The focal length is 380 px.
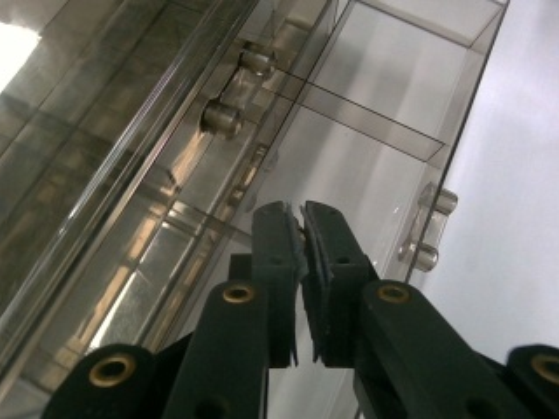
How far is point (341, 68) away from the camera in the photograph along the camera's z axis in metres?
0.223

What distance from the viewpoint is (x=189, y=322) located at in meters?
0.173

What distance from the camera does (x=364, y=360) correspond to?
0.076m

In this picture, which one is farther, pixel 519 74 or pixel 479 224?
pixel 519 74

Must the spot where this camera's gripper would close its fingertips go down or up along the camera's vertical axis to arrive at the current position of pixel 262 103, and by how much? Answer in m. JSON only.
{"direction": "up", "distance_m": 0.066}

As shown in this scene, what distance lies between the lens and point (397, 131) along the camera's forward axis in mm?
211

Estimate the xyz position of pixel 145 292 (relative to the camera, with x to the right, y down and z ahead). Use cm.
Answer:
(-6.3, 3.9, 17.5)

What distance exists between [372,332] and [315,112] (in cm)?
16.3

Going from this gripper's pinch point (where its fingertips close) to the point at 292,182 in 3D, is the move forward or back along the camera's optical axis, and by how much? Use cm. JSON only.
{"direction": "forward", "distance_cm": 8.4}

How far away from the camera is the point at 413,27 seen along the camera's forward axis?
0.236 meters

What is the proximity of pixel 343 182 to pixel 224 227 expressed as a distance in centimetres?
6.6

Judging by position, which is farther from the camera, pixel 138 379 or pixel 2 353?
pixel 2 353

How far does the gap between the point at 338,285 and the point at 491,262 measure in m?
0.151

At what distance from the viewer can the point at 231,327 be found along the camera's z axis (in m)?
0.063

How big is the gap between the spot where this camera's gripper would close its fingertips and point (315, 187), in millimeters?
88

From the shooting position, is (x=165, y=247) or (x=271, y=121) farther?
(x=271, y=121)

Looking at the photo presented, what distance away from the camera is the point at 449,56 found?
230 mm

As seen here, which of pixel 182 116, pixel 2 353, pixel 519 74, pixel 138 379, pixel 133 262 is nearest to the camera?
pixel 138 379

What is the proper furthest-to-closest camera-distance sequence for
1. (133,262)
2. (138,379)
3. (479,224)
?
(479,224)
(133,262)
(138,379)

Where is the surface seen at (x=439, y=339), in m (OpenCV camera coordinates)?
(0.025, 0.020, 0.060)

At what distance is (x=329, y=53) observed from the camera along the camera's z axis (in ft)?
0.741

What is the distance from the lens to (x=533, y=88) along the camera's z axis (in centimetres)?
23.0

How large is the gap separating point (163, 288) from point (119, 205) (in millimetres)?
91

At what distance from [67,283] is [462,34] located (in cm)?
25.2

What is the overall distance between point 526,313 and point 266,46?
0.565 feet

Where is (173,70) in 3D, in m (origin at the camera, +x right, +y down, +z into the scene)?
(-0.029, -0.038, 0.103)

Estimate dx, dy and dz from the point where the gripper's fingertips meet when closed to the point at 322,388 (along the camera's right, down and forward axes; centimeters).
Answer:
(1.6, 7.2, 5.6)
